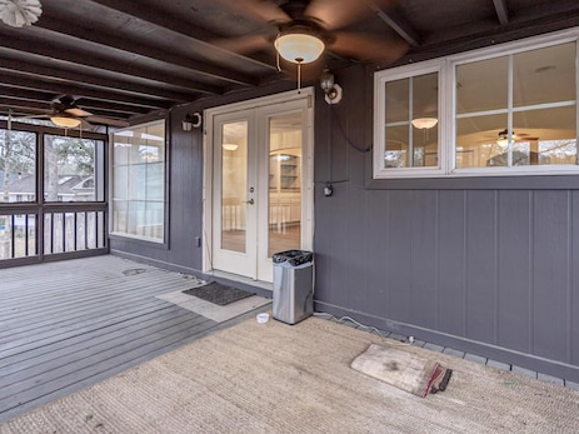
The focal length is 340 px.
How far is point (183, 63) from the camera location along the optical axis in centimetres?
335

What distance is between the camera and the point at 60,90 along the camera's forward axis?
442cm

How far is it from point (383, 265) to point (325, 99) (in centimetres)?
173

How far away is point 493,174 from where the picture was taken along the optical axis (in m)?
2.37

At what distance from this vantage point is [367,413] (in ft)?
5.95

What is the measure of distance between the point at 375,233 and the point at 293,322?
1.12 metres

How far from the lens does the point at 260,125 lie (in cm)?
414

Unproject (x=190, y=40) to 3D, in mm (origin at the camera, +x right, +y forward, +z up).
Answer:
(-790, 2938, 1448)

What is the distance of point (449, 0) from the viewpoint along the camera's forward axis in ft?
7.06

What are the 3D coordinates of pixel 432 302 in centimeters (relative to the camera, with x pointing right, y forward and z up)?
(119, 268, -71)

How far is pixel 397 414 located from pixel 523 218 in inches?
62.8

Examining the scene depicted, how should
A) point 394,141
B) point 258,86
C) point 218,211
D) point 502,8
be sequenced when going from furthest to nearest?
point 218,211 → point 258,86 → point 394,141 → point 502,8

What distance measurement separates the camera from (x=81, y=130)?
6.59m

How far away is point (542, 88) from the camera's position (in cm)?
228

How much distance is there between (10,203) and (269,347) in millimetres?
5444

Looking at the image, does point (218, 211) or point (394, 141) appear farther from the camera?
point (218, 211)

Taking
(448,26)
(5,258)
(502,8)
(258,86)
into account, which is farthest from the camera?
(5,258)

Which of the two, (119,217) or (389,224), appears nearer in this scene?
(389,224)

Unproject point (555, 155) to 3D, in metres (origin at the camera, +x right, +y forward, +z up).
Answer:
(1.86, 2.18, 0.43)

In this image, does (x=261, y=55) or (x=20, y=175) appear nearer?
(x=261, y=55)

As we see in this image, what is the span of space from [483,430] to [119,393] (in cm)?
207

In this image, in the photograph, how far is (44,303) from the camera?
388cm

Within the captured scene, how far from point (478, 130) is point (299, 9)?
1579 mm
